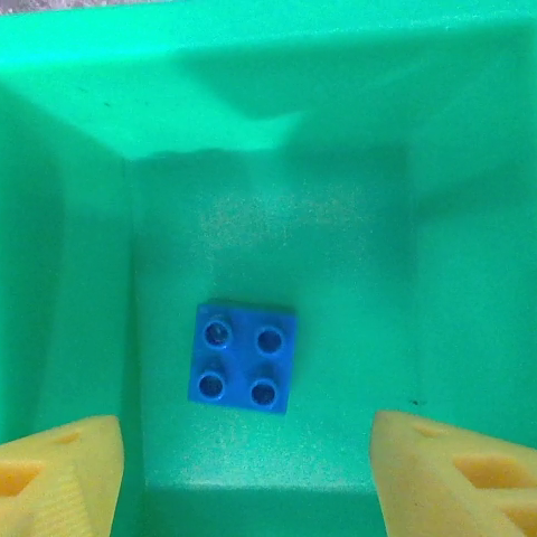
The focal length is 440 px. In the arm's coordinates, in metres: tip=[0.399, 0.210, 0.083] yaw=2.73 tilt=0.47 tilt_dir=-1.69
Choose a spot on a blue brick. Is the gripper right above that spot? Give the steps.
Blue brick: at (244, 344)
Spot straight below the gripper: (264, 388)
Offset right in the picture ≈ -0.006 m
Offset up in the picture ≈ 0.014 m
Picture right, in the arm's axes = (cos(yaw), sin(yaw)) = (cos(2.73), sin(2.73)) = (-0.916, 0.400)
Picture up, in the arm's axes = (-sin(yaw), cos(yaw)) = (-0.400, -0.916)
Move = offset right * picture right + offset up * picture up = -0.006 * (-0.916, 0.400) + 0.014 * (-0.400, -0.916) = (0.000, -0.015) m
New position = tip + move = (0.399, 0.210) + (0.000, -0.015) = (0.399, 0.195) m
Distance to move = sqrt(0.000^2 + (-0.015)^2) = 0.015 m
Lined up (within 0.02 m)? 0.015 < 0.02, so yes
